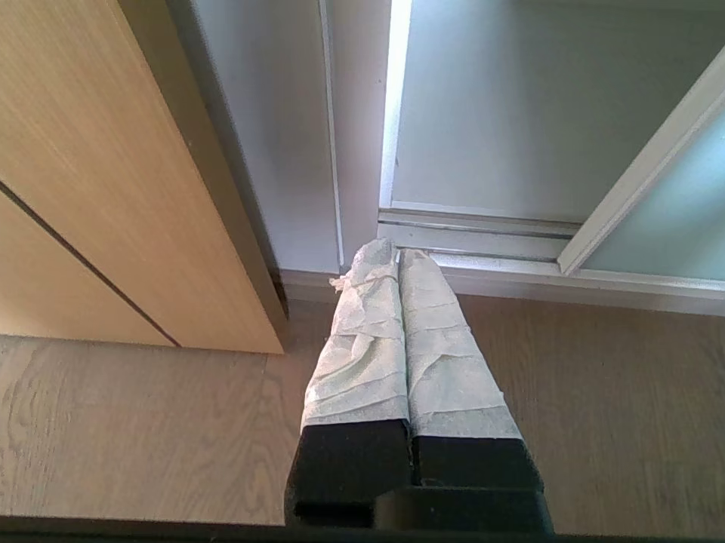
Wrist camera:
Tell me the distance between the camera and the light wood panel at (17, 185).
About 14.2 inches from the camera.

From this vantage point, how far off is the spot at pixel (632, 300)?
About 30.9 inches from the camera.

What's the spatial distance between the spot at pixel (46, 210) and the light wood panel at (17, 185)?
Approximately 1.3 inches.

